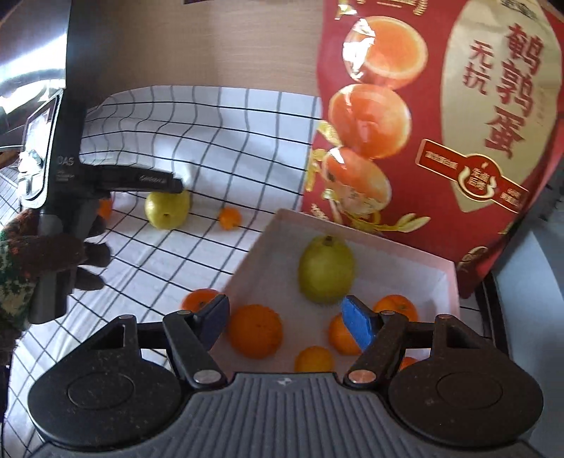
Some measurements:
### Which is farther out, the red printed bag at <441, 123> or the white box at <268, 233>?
The white box

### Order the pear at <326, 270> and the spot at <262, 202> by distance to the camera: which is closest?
The pear at <326, 270>

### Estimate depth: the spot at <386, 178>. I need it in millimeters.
229mm

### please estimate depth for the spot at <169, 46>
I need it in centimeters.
30.2cm

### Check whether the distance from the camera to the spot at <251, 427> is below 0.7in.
Nope

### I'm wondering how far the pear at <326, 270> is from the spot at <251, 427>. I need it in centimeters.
19.9cm

